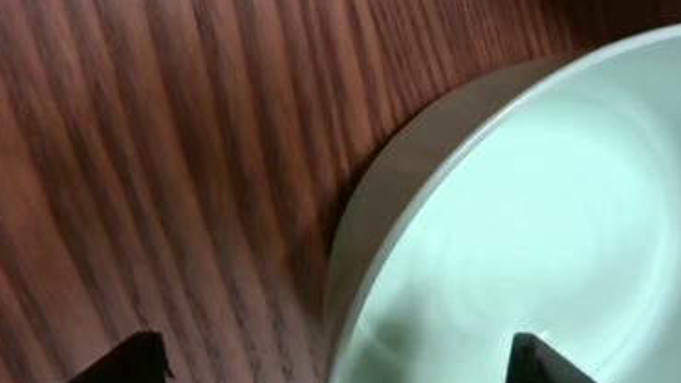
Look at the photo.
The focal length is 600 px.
From the lens, the spot at pixel (537, 367) is about 8.3 centimeters away.
From the lens, the spot at pixel (55, 19) is about 10.4 centimeters away.
From the lens, the spot at pixel (44, 248) is about 11.7 centimeters away.
